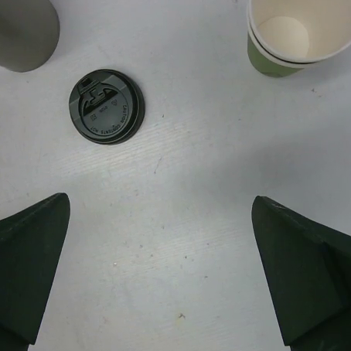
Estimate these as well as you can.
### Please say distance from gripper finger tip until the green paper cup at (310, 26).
290mm

